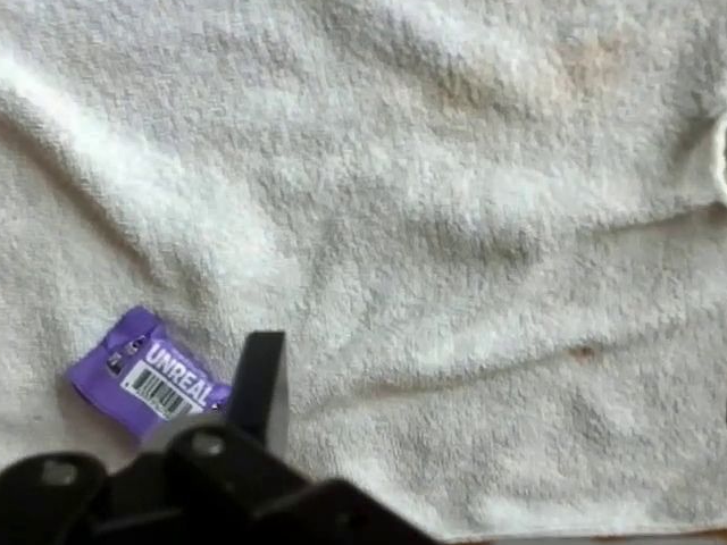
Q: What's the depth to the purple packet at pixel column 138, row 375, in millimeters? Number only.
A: 347
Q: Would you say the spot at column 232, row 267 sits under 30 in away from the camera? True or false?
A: True
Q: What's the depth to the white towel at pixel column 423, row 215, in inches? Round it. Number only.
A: 13
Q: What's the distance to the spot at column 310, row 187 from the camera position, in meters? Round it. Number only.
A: 0.33
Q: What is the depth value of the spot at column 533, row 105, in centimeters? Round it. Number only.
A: 32
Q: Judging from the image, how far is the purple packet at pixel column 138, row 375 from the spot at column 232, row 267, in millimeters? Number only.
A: 61
